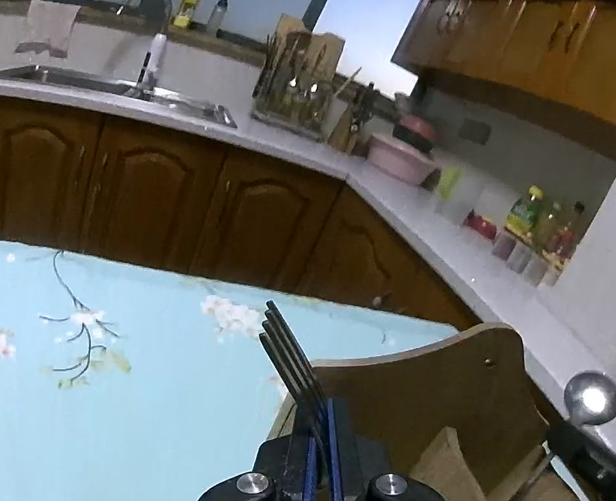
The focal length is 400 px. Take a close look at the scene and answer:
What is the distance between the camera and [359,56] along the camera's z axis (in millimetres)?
1701

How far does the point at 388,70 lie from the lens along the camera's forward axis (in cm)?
176.8

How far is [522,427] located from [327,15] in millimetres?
1833

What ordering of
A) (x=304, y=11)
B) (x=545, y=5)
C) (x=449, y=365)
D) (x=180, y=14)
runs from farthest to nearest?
(x=304, y=11), (x=180, y=14), (x=545, y=5), (x=449, y=365)

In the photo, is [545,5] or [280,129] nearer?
[545,5]

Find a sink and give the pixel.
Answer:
(111, 85)

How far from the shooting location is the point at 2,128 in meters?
0.81

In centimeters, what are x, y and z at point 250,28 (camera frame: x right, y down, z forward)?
(-24.7, -96.5, 152.3)

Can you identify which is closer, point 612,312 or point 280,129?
point 612,312

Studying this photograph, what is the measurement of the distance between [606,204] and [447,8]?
109.8cm

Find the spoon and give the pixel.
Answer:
(591,397)

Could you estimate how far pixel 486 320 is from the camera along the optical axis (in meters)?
0.60

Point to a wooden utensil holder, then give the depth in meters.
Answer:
[441, 399], 0.152 meters

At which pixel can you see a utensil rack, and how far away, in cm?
(298, 75), 134.9 cm

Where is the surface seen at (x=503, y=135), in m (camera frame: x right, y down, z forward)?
(0.734, -0.462, 1.356)

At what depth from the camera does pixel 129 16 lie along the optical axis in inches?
48.21

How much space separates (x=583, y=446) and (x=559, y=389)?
0.39 meters

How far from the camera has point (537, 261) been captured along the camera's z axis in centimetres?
90.8

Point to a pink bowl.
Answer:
[399, 153]

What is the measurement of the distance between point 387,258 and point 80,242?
2.805ft

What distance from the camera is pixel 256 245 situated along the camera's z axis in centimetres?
121.7

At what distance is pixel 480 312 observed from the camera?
0.62 meters

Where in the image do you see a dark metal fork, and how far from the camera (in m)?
(290, 357), 0.103 m
